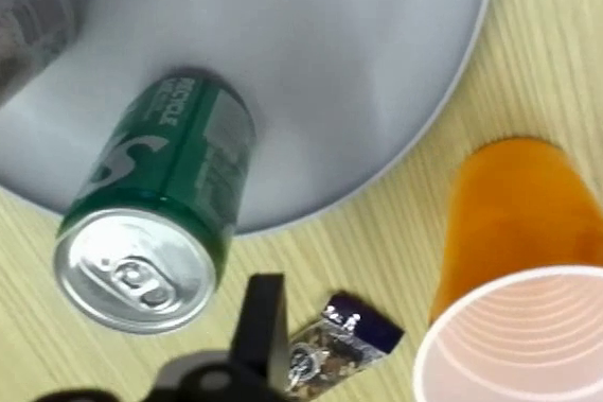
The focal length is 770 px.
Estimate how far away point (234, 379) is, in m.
0.112
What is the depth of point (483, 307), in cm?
32.7
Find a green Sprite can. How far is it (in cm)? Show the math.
Location: (183, 158)
Endpoints: (96, 164), (229, 243)
Span in the image = sqrt((229 - 96)**2 + (243 - 164)**2) = 155 px
Actual span ~ 5.3 cm
Distance = focal length * actual span / span in the image = 770 * 5.3 / 155 = 26.3 cm
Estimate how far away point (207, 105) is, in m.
0.304
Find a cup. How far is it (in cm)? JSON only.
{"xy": [529, 199], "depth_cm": 28.9}
